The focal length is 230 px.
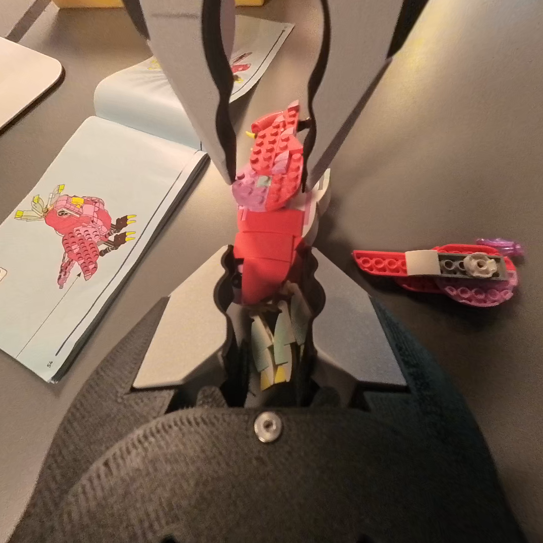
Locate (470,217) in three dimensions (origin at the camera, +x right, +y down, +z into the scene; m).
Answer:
(0.141, -0.038, 0.162)

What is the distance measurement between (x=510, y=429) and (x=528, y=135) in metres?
0.214

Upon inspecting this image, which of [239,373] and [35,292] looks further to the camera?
[35,292]

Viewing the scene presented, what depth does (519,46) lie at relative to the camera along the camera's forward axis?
0.211 meters

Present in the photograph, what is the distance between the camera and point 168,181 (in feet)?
0.608

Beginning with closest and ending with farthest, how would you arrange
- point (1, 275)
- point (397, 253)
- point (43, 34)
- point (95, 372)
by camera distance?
point (95, 372) < point (397, 253) < point (1, 275) < point (43, 34)

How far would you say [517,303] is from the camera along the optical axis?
0.464ft

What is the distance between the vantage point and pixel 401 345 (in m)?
0.073

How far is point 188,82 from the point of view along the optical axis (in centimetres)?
8.3

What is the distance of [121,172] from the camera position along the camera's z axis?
0.634 ft

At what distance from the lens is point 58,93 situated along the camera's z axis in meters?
0.236

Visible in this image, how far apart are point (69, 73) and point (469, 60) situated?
15.89 inches

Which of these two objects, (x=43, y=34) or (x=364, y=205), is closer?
(x=364, y=205)

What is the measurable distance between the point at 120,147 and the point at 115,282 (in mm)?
126

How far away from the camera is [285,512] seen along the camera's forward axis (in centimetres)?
3.9

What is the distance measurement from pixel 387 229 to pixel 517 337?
0.321 ft

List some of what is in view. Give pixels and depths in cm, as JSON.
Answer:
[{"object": "rounded pale mat", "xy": [23, 79], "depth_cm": 24.2}, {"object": "brick-built bird model", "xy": [269, 235], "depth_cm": 12.8}, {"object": "studded red-and-lilac wing panel", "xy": [273, 164], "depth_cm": 12.7}, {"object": "grey table", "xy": [440, 147], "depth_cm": 18.3}, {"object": "open instruction booklet", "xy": [103, 220], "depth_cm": 17.9}]

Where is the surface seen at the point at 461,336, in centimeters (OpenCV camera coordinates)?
(11.5, 3.9, 13.8)
